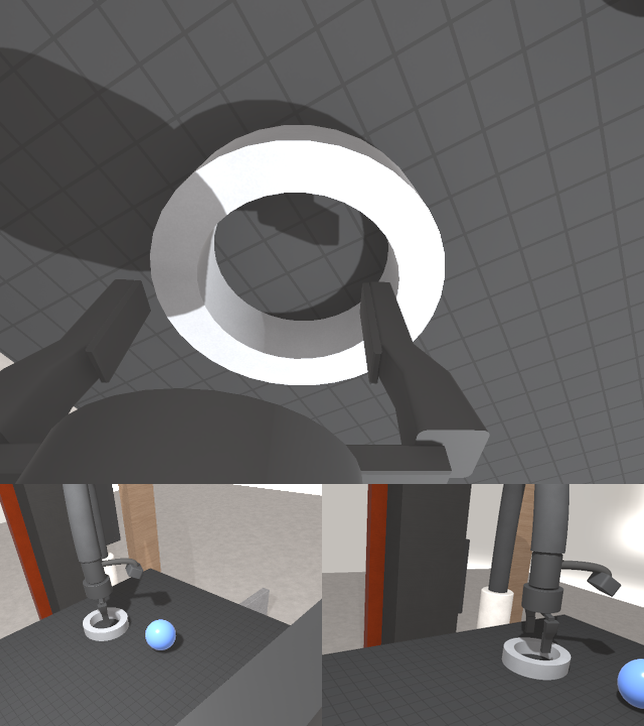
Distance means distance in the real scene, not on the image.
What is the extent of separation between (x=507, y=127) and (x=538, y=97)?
0.52 inches

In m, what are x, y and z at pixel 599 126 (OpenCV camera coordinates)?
(0.101, -0.042, 0.130)

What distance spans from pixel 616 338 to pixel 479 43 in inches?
6.42

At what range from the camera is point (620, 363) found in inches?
7.44

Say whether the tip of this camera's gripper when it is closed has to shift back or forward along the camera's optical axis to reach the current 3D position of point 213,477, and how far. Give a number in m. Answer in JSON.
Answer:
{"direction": "back", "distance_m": 0.077}

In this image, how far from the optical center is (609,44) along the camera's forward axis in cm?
11.7

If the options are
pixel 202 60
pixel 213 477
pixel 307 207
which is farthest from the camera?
pixel 307 207

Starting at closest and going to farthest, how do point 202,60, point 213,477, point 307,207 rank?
point 213,477, point 202,60, point 307,207

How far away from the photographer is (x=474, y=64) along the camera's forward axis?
0.120 meters

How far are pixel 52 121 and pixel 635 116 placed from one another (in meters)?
0.211

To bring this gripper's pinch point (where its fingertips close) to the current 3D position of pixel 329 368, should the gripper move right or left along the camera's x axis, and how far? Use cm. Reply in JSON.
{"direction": "right", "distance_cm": 2.7}

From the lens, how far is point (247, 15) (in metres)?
0.112

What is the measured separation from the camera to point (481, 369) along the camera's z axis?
0.191m

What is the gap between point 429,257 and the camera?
0.420ft

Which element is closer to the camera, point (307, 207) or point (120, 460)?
point (120, 460)

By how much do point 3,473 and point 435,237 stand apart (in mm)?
126

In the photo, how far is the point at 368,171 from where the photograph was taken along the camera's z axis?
0.113 m

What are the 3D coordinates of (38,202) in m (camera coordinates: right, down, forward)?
(-0.114, -0.016, 0.143)

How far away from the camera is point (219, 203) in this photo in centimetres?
11.7

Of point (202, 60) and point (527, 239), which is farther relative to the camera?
point (527, 239)

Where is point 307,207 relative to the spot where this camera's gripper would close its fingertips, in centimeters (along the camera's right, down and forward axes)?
(1.8, -3.3, 2.0)

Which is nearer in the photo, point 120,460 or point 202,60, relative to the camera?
point 120,460

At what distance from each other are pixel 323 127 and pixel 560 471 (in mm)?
275

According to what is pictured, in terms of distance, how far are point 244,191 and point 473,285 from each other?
11.3 cm

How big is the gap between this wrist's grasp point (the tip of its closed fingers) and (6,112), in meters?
0.110

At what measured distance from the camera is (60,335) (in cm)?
17.7

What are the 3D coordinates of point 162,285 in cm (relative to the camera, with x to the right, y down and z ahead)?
(-6.0, 1.7, 13.4)
